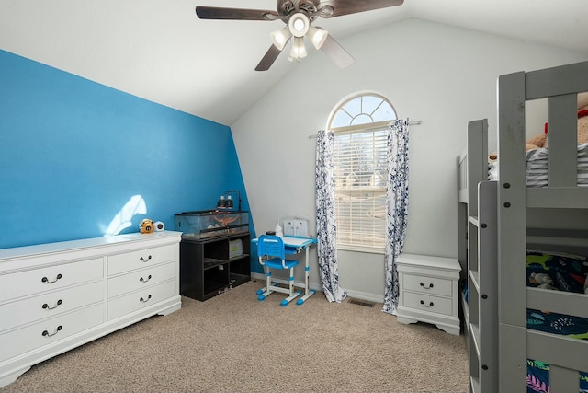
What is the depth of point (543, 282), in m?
1.529
